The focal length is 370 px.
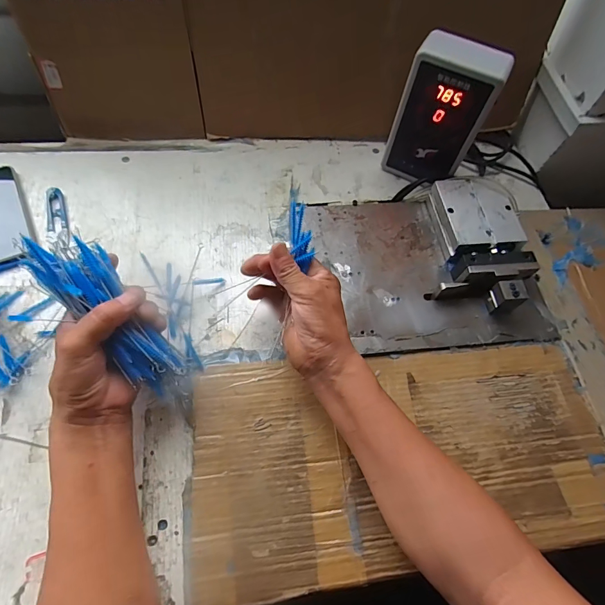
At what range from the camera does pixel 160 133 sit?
23.47 inches

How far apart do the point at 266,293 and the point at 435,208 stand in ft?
0.925

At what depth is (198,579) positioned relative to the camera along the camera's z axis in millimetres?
330

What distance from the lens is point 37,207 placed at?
51.1cm

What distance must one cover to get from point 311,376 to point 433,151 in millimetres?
375

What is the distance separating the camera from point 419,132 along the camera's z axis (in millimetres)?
514

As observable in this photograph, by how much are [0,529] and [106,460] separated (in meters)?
0.131

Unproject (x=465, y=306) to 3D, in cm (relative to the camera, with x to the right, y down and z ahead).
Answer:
(21.4, 0.5, 48.3)

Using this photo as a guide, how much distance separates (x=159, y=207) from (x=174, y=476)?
35.4 centimetres

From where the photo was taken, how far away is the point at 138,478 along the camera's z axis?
0.367 m

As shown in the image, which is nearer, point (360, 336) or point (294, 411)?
point (294, 411)

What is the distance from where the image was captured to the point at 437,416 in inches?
16.27

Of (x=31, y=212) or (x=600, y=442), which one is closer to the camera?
(x=600, y=442)

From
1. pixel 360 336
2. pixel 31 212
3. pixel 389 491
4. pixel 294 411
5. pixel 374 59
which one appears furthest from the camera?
pixel 374 59

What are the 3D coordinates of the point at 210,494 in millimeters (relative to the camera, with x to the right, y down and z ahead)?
(-91, 189, 363)

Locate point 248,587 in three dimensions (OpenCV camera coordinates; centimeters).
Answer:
(-4.9, 25.6, 33.2)

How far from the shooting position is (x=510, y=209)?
50.4 cm

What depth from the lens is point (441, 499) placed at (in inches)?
12.01

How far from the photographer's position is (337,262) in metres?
0.491

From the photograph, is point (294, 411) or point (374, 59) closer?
point (294, 411)

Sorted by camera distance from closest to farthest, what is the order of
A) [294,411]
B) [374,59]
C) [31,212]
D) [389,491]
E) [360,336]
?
[389,491] → [294,411] → [360,336] → [31,212] → [374,59]

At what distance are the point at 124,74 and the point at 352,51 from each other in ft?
1.119

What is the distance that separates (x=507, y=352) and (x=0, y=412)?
0.574m
